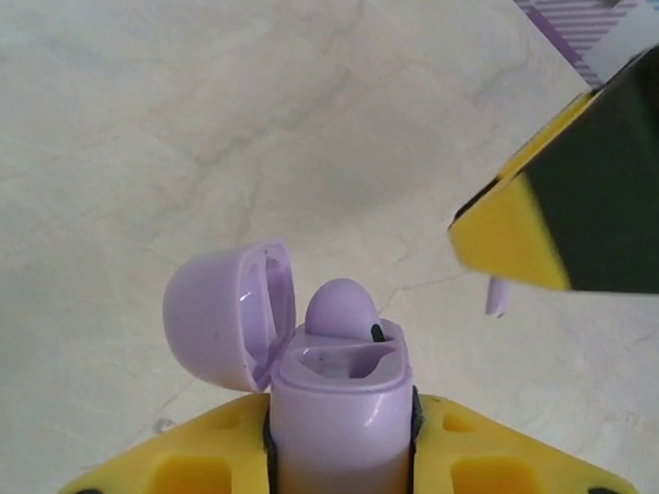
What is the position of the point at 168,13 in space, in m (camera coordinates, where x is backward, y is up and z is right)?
(-0.333, 0.146, -0.100)

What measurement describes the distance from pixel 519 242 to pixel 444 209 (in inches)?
8.22

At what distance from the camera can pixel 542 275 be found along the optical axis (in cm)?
15.0

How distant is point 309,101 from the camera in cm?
35.1

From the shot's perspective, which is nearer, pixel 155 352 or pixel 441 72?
pixel 155 352

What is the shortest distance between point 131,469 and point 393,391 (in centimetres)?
3.3

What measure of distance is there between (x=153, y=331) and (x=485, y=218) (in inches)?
5.86

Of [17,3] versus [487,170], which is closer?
[17,3]

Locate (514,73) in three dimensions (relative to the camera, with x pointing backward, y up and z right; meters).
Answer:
(-0.502, 0.164, 0.176)

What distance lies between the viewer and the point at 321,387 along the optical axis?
0.227 feet

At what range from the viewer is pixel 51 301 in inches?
8.70

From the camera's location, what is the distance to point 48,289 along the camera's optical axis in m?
0.223

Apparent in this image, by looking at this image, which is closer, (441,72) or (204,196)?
(204,196)

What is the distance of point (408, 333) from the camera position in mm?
294

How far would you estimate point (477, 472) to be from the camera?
2.67 inches

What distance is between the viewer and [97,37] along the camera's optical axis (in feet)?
0.976

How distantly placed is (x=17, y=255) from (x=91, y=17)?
15.6 centimetres
